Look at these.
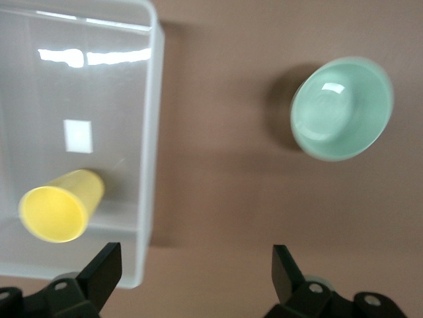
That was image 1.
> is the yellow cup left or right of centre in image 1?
Left.
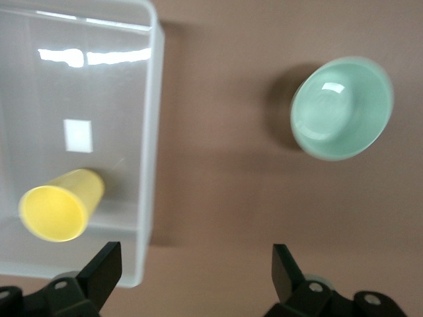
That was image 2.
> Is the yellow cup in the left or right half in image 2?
Left.
